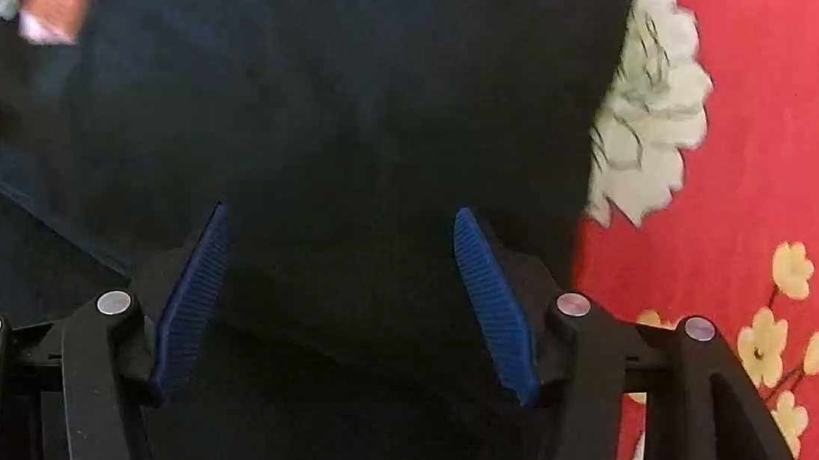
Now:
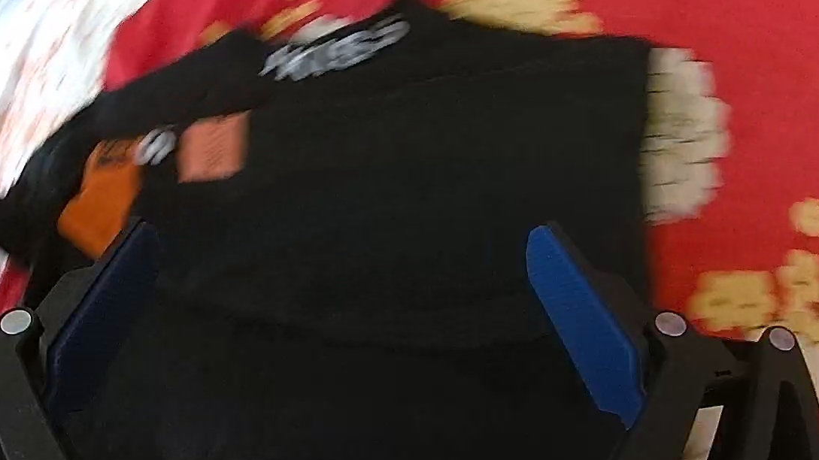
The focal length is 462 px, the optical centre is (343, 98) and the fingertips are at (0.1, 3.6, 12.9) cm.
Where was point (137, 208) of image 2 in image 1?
out of view
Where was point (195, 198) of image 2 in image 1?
[26, 67]
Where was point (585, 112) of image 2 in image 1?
[523, 31]
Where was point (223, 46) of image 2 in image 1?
out of view
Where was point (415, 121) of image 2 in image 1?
[286, 0]
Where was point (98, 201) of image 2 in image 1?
out of view
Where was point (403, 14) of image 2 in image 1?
out of view
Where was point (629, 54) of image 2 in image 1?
out of view
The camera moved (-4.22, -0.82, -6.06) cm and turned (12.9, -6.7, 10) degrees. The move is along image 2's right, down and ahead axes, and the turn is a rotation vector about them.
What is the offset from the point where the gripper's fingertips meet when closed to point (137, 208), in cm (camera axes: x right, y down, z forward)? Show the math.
In image 1: out of view, so can't triangulate
Depth ≈ 27.1 cm
Right of the camera ≈ -13.3 cm
Down from the camera ≈ 7.1 cm
From the fingertips = (right, down, depth) − fingertips = (-13.3, 7.1, 27.1) − (0.1, 3.6, 12.9) = (-13.4, 3.5, 14.2) cm
Would the fingertips close on that exact spot? no
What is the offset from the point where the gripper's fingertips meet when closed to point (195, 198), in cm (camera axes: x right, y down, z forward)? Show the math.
In image 1: (26, 67)
Lens distortion: too large to triangulate
Depth ≈ 26.5 cm
Right of the camera ≈ -9.0 cm
Down from the camera ≈ 6.1 cm
From the fingertips = (right, down, depth) − fingertips = (-9.0, 6.1, 26.5) − (0.1, 3.6, 12.9) = (-9.1, 2.5, 13.6) cm
Would the fingertips close on that exact spot? no
